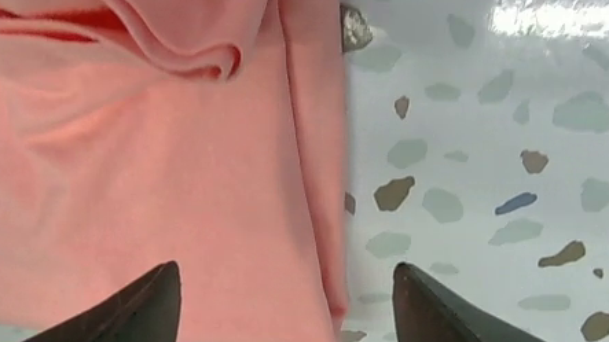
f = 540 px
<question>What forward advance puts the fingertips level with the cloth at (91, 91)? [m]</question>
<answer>About 0.074 m.</answer>
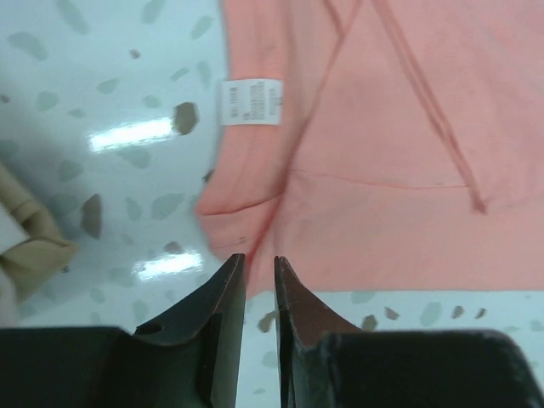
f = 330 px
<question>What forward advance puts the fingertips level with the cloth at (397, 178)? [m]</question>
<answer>About 0.076 m.</answer>
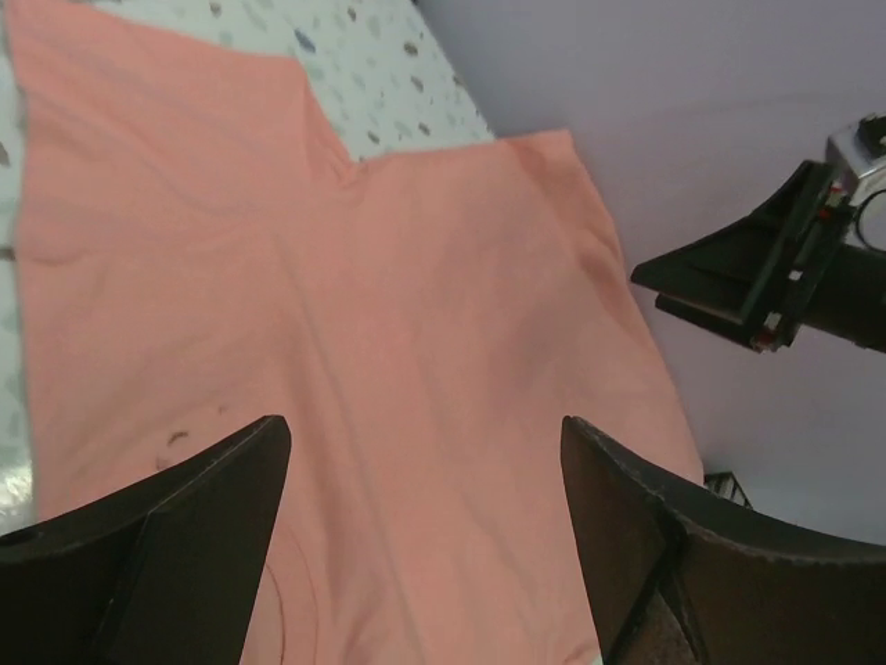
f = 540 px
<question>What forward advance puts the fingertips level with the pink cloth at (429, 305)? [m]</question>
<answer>About 0.244 m.</answer>
